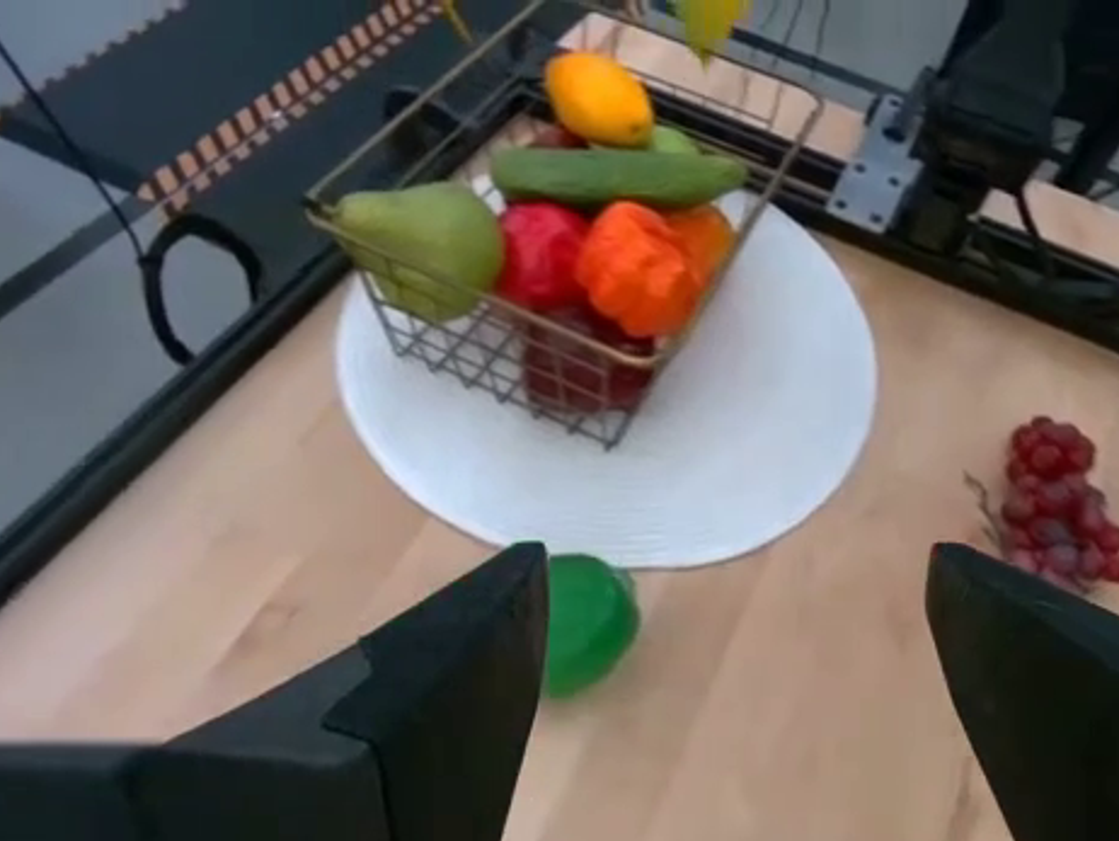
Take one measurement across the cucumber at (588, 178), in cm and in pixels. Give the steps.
True size: about 16.5 cm
Edges: (492, 178), (744, 178)
Apparent size = 744 - 492 = 252 px
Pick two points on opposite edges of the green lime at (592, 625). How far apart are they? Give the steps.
True size: about 6.0 cm
Edges: (591, 683), (594, 559)
Apparent size = sqrt((594 - 591)^2 + (683 - 559)^2) = 124 px
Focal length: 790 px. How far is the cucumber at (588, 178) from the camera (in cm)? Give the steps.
Depth = focal length * true size / apparent size = 790 * 16.5 / 252 = 51.7 cm
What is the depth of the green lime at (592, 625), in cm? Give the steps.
Depth = focal length * true size / apparent size = 790 * 6.0 / 124 = 38.2 cm
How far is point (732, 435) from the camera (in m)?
0.52
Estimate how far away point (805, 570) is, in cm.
47.1
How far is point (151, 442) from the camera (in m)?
0.45
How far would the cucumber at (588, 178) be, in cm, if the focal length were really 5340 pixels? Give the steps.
Depth = focal length * true size / apparent size = 5340 * 16.5 / 252 = 349.6 cm
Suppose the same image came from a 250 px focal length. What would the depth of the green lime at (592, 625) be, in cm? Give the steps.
Depth = focal length * true size / apparent size = 250 * 6.0 / 124 = 12.1 cm
